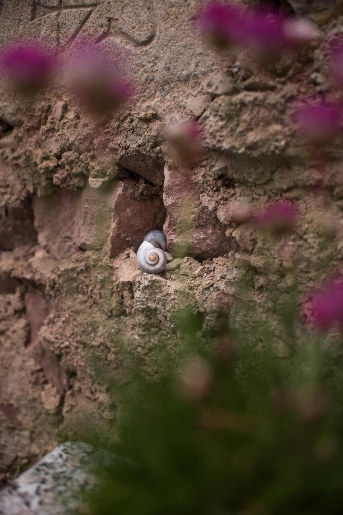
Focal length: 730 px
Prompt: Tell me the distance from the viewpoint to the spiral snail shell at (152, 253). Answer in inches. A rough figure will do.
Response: I'd estimate 23 inches.

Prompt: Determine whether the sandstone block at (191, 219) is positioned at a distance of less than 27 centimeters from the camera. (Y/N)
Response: N

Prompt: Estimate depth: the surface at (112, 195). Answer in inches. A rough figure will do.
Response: It's roughly 24 inches from the lens.

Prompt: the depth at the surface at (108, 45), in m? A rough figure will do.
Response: 0.59 meters.

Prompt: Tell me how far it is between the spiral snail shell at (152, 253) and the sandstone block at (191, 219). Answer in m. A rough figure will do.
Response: Close to 0.04 meters.

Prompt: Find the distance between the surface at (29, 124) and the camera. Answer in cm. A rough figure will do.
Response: The depth is 65 centimeters.

